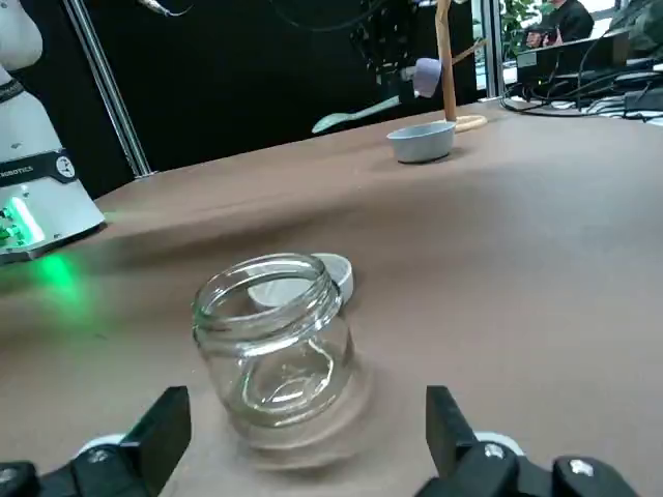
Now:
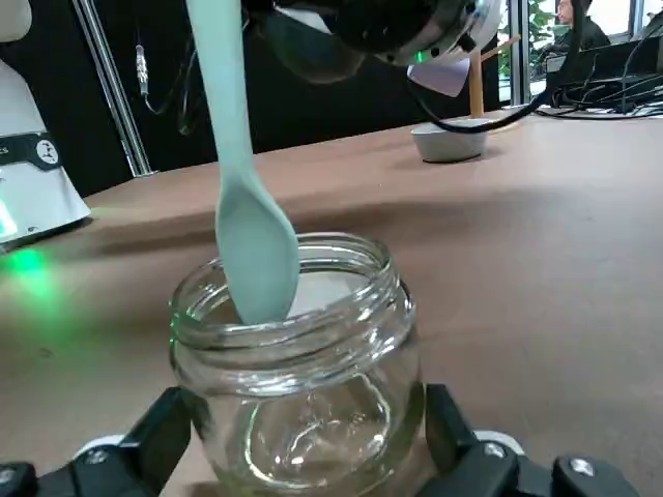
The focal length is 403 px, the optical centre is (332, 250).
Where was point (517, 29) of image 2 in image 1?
[490, 26]
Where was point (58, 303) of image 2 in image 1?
[98, 300]
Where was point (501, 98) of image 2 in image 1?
[479, 87]
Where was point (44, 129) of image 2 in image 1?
[61, 147]
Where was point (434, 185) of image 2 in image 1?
[404, 187]
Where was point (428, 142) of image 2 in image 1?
[402, 146]
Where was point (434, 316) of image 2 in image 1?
[383, 298]
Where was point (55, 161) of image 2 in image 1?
[72, 174]
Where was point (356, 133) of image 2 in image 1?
[343, 129]
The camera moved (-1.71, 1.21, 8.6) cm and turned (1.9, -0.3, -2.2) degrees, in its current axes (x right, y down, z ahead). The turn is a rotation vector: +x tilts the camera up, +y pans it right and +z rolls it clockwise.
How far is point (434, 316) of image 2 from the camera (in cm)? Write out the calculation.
Same point in image 1: (383, 298)
Lens distortion: small
With the camera's turn undone = (383, 298) rotated by (-1.9, 0.3, 2.2) degrees = (383, 314)
Shift in x = 383 - 434 = -51 px
Pixels from centre = 383 - 332 = 51 px
Depth = (focal length * move right - pixels from centre * move ahead) / shift = (403 * (-1.71) - 51 * 8.6) / (-51) = (-689.13 - 438.6) / (-51) = -1127.73 / (-51) = 22.1 cm
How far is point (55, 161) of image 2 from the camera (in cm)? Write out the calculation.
Same point in image 1: (72, 174)
Lens distortion: small
With the camera's turn undone = (72, 174) rotated by (-1.9, 0.3, 2.2) degrees = (79, 178)
Shift in x = 79 - 55 = 24 px
Pixels from centre = 79 - 332 = -253 px
Depth = (focal length * move right - pixels from centre * move ahead) / shift = (403 * (-1.71) - (-253) * 8.6) / 24 = (-689.13 - (-2175.8)) / 24 = 1486.67 / 24 = 61.9 cm
